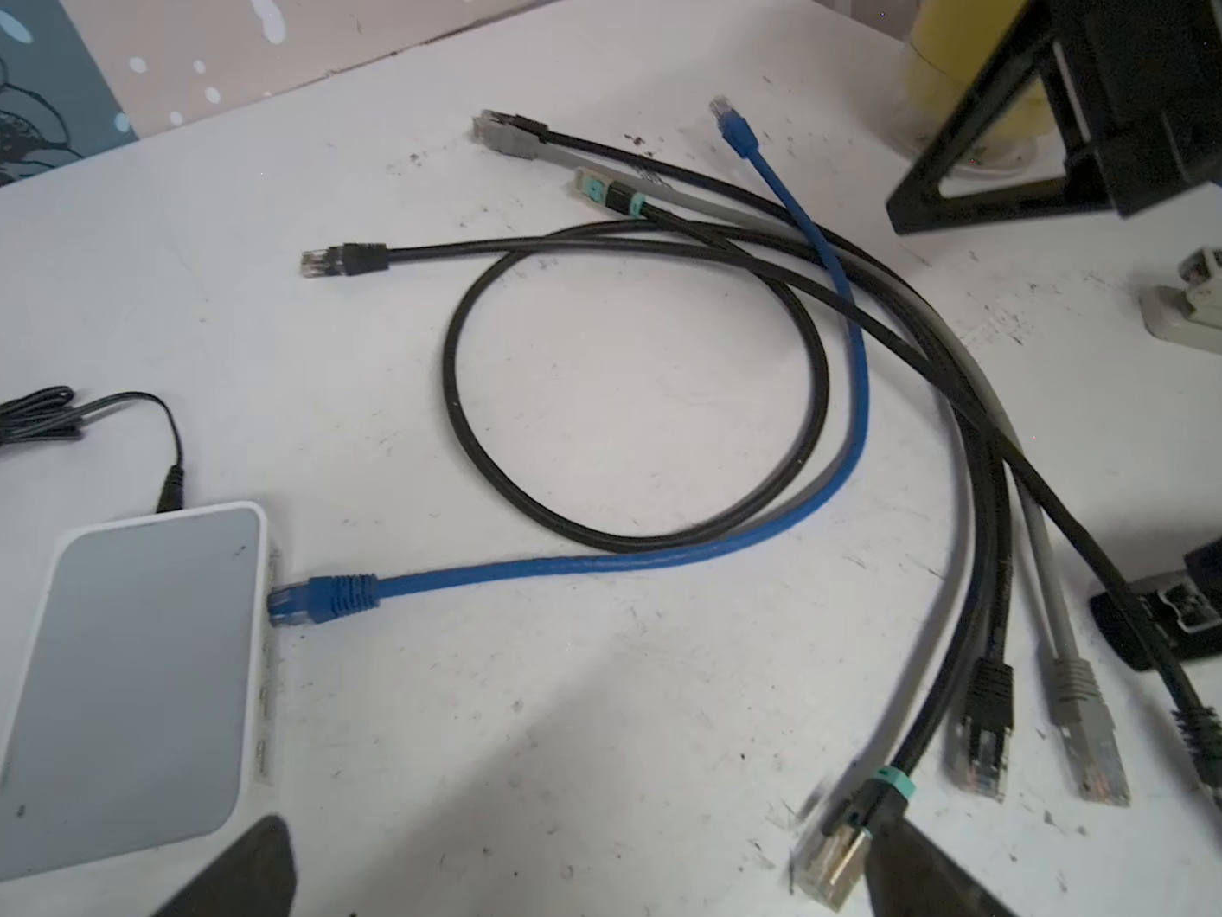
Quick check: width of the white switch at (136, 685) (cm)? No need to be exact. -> 7 cm
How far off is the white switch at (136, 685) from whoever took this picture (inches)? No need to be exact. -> 7 in
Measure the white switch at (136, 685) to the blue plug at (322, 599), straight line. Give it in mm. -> 55 mm
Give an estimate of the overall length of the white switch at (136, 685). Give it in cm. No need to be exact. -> 10 cm
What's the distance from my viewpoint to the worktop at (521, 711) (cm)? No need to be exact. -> 20 cm
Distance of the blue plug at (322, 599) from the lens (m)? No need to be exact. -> 0.20 m
